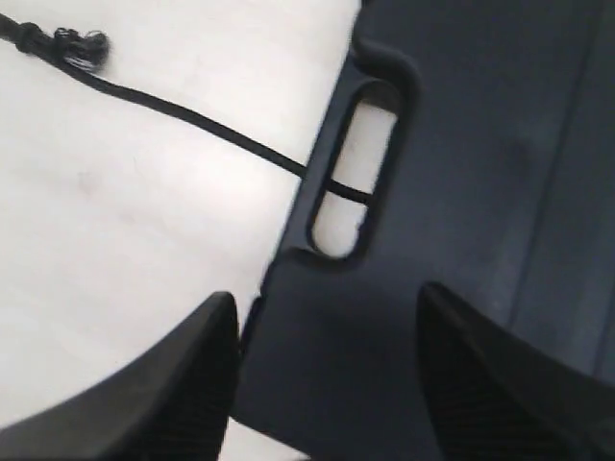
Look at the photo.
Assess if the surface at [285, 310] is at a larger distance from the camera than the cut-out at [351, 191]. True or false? false
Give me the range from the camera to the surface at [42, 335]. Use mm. 295 mm
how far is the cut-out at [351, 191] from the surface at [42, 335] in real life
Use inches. 8.3 in
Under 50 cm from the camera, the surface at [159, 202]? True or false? true
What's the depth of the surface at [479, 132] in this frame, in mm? 225 mm
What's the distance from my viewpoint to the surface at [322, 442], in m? 0.214 m
